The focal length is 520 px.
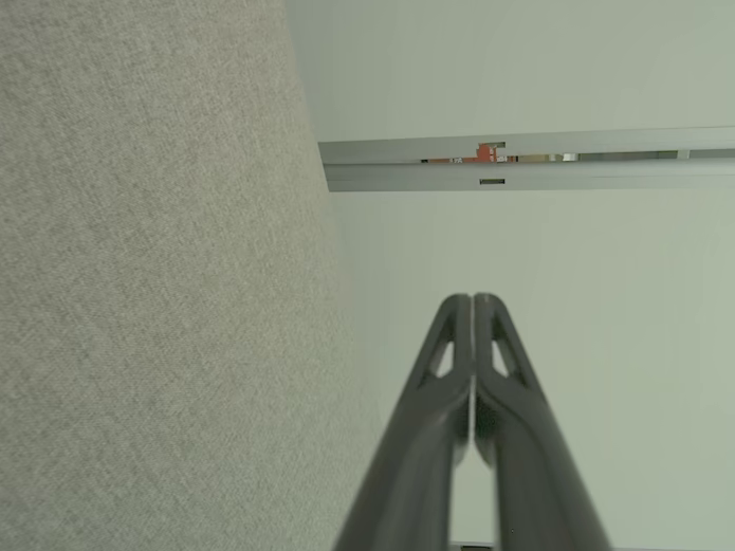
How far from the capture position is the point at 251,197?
0.966 ft

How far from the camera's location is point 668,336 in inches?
30.76

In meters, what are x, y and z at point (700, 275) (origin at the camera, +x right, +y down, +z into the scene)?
(0.510, -0.001, 0.710)

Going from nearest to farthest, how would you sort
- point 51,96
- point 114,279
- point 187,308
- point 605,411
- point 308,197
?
1. point 51,96
2. point 114,279
3. point 187,308
4. point 308,197
5. point 605,411

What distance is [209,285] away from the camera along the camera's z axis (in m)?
0.254

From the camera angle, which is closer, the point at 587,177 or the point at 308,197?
the point at 308,197

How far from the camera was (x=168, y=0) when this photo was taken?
23.1 cm

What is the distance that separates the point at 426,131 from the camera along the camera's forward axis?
26.37 inches

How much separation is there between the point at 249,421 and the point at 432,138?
0.492m

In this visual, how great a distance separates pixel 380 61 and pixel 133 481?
0.556 meters

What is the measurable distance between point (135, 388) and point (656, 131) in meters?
0.657

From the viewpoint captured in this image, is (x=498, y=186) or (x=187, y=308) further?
(x=498, y=186)

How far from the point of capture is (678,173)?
64.0cm

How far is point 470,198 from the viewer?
713 mm

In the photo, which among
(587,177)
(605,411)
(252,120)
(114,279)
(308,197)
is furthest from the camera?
(605,411)

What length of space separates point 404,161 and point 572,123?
0.228 metres

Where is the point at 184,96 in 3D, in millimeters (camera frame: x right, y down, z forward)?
(-79, -79, 241)

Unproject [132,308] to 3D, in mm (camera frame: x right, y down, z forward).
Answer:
(-87, 12, 209)

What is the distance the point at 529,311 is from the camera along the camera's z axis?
0.803 meters

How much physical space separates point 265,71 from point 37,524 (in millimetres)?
250

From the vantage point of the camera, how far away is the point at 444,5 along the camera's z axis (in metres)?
0.583

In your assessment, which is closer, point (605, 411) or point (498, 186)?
point (498, 186)

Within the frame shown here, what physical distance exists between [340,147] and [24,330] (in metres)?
0.578
